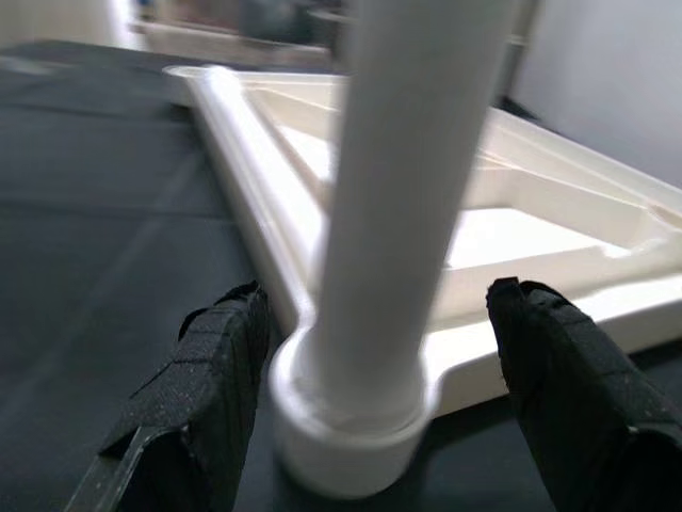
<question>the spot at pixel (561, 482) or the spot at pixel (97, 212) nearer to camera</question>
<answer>Looks like the spot at pixel (561, 482).</answer>
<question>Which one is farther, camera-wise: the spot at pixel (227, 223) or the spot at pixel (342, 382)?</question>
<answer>the spot at pixel (227, 223)</answer>
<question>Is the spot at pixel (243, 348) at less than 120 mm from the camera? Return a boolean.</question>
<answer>True</answer>
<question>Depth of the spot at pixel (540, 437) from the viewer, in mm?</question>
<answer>Close to 78 mm.</answer>
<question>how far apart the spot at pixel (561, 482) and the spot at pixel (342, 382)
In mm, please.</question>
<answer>approx 57 mm</answer>
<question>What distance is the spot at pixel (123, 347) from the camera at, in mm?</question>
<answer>Roughly 177 mm.</answer>
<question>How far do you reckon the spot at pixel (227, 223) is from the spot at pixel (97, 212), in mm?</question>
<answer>Roughly 82 mm in a straight line.</answer>
